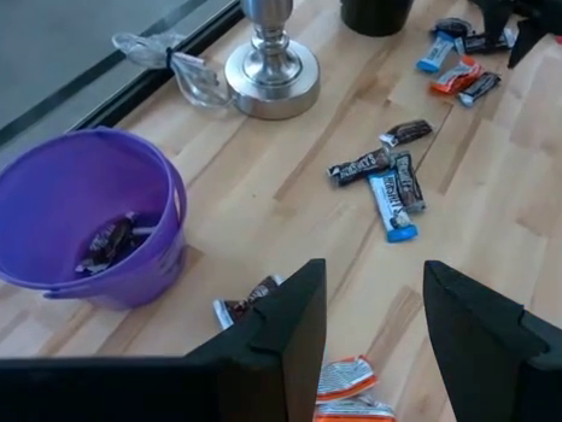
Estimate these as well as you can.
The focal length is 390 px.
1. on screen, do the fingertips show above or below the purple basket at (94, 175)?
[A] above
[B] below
B
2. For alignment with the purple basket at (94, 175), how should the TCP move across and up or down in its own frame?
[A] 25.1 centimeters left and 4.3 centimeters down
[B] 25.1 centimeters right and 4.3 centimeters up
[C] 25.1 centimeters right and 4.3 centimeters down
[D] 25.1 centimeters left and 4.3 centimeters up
A
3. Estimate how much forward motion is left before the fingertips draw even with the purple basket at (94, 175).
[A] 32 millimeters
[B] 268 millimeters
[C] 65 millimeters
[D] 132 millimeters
B
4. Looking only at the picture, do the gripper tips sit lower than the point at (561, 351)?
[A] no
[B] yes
A
